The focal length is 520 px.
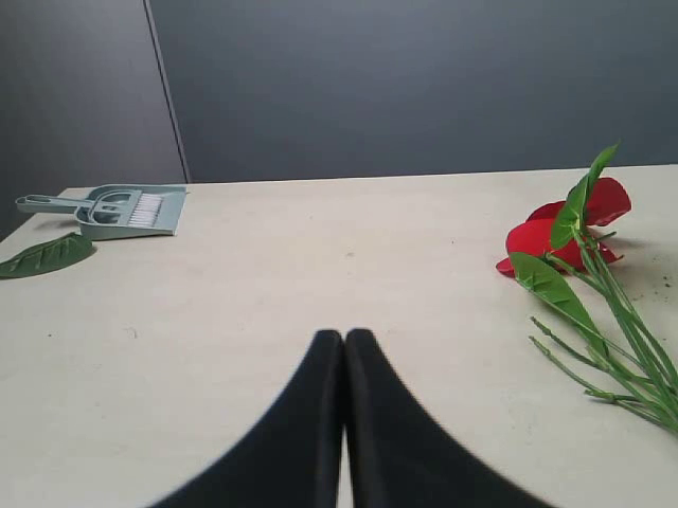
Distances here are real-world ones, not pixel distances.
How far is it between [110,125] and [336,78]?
39.9cm

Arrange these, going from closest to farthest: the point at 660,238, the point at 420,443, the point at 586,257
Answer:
the point at 420,443 < the point at 586,257 < the point at 660,238

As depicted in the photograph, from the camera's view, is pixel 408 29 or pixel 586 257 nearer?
pixel 586 257

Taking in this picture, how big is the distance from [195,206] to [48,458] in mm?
360

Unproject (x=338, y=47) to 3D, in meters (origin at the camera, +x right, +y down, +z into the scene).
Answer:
(0.002, -0.307, 0.876)

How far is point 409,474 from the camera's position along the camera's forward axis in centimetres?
6.4

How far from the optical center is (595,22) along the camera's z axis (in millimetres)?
829

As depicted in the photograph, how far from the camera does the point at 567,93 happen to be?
0.892m

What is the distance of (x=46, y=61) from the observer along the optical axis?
814 mm

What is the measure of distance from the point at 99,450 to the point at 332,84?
0.713 metres

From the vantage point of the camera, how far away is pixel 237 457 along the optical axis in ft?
0.228

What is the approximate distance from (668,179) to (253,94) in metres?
0.645

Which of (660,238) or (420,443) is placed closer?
(420,443)

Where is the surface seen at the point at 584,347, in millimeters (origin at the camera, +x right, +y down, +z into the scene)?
(181, 86, 385)

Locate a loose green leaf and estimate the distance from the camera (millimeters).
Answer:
(43, 256), 537 millimeters

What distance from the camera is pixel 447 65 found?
88.0cm

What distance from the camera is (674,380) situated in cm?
32.8

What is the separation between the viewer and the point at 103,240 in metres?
0.579
